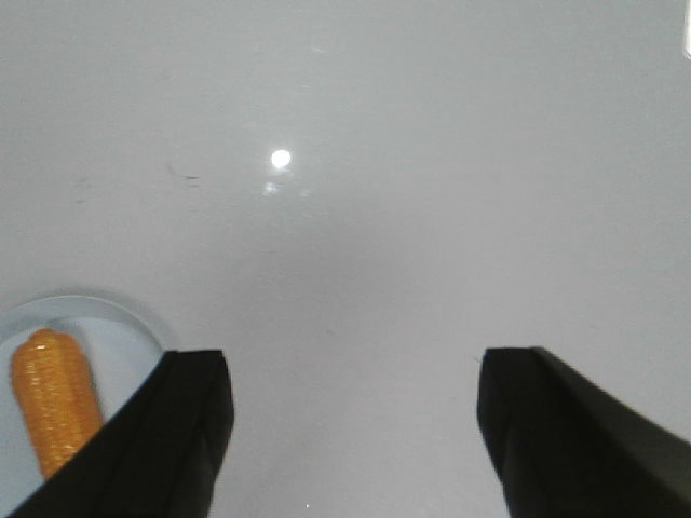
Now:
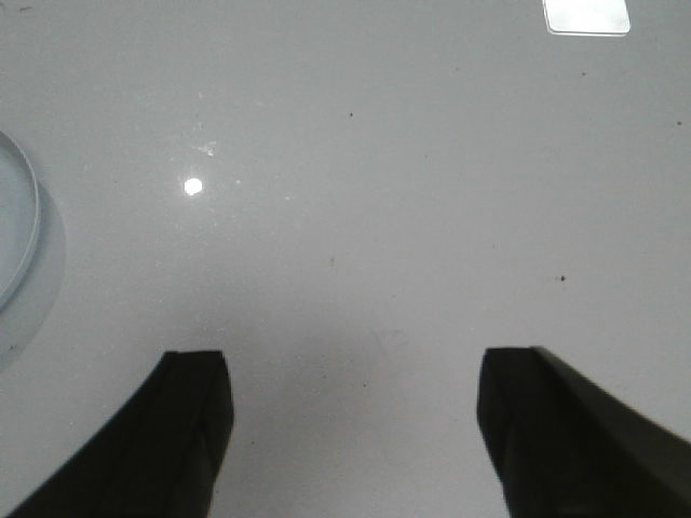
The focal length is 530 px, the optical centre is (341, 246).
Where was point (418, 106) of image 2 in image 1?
hidden
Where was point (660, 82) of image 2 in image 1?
out of view
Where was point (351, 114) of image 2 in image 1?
hidden
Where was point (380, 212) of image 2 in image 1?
hidden
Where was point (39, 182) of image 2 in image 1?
hidden
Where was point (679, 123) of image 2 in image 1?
out of view
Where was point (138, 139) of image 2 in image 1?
[286, 356]
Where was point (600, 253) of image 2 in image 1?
out of view
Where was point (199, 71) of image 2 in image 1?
[353, 287]
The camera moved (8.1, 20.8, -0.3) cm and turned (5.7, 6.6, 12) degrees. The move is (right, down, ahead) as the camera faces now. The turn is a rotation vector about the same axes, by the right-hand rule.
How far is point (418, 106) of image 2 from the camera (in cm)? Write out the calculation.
Match in image 1: hidden, so can't triangulate
Depth by eye ≈ 40.1 cm
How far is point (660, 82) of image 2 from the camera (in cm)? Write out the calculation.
Match in image 1: out of view, so can't triangulate
Depth by eye ≈ 41.6 cm
